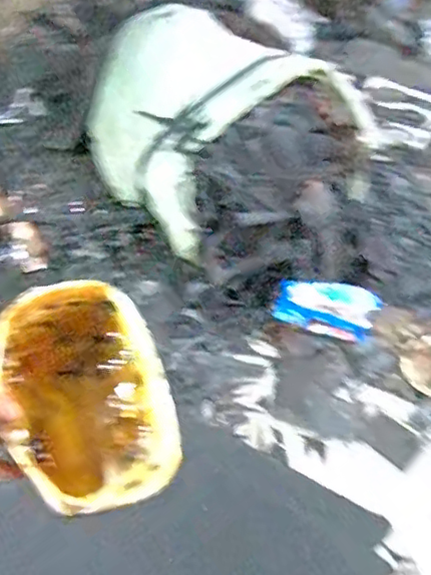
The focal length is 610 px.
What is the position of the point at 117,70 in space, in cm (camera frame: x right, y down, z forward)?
(-23.8, -52.8, 145.9)

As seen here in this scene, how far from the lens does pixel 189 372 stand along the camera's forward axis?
140.2 cm

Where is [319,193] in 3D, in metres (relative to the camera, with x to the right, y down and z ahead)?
(0.234, -0.211, 1.365)

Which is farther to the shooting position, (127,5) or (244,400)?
(127,5)

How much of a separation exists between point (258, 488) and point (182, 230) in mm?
579

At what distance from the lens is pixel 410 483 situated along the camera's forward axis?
1254 millimetres

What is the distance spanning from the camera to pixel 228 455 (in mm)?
1343

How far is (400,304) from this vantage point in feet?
4.702

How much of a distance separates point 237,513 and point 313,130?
0.840 meters

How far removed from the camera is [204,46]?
5.129 feet

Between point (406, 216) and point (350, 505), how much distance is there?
2.333ft

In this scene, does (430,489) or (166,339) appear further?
(166,339)

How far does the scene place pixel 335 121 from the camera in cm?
139.8

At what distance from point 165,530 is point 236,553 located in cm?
15.1

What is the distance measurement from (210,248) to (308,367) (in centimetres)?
34.6

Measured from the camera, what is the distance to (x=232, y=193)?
137.3cm

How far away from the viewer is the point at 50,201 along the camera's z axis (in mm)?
1538

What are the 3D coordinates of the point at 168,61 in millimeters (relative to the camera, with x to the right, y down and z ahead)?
(-122, -591, 1564)

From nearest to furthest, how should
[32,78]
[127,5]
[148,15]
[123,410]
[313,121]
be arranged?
[123,410] < [313,121] < [148,15] < [32,78] < [127,5]

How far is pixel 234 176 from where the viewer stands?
135.9 centimetres

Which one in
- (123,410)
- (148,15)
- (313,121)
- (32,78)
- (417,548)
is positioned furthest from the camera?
(32,78)

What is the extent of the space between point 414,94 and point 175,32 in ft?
2.555
